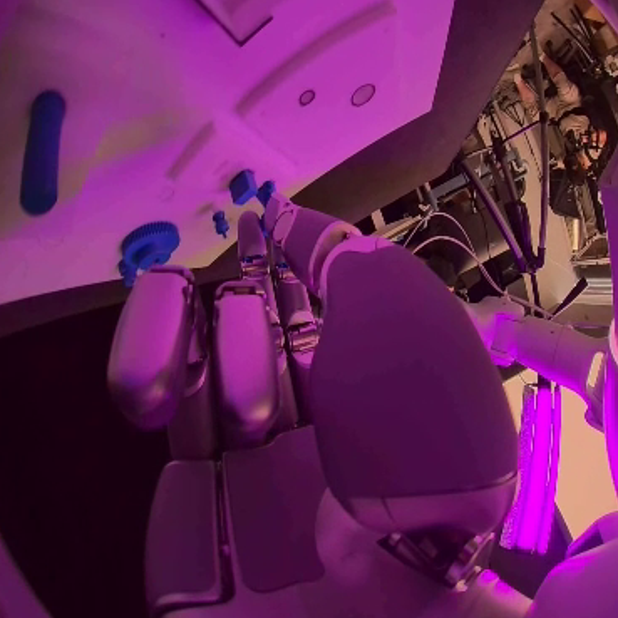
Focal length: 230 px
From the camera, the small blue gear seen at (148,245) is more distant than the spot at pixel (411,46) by 7.7 centimeters.
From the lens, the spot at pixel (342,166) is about 27.6 centimeters away.
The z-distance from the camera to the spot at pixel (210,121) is 12.0 centimeters.
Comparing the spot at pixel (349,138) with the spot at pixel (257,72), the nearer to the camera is the spot at pixel (257,72).
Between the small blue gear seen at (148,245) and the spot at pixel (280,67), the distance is 17.3 centimeters.
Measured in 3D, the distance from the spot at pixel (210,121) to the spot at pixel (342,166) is 19.9 centimeters.
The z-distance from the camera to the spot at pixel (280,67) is 10.4 centimeters.
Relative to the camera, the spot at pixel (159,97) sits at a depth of 8.6 centimeters.
